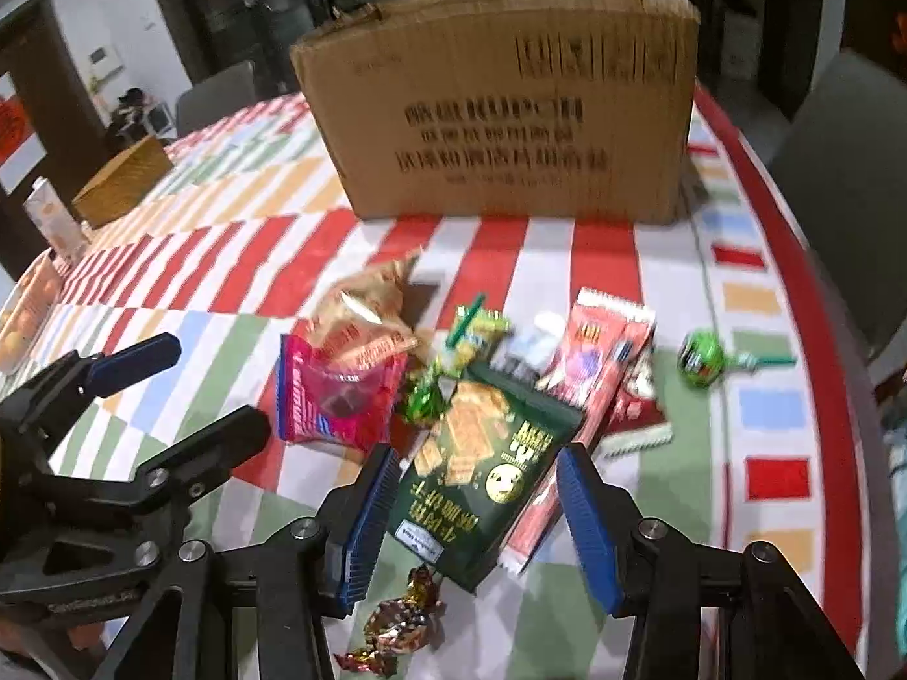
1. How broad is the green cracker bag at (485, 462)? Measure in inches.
About 1.9 inches.
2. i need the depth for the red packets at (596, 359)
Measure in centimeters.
Maybe 16.6 centimeters.
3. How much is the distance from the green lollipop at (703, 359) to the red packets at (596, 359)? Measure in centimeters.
I get 5.3 centimeters.
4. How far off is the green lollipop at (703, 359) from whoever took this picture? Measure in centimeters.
The green lollipop at (703, 359) sits about 16.3 centimeters away.
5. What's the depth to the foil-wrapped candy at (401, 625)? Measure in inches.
The foil-wrapped candy at (401, 625) sits about 4.9 inches away.
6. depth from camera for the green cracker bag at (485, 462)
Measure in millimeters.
149 millimeters from the camera.
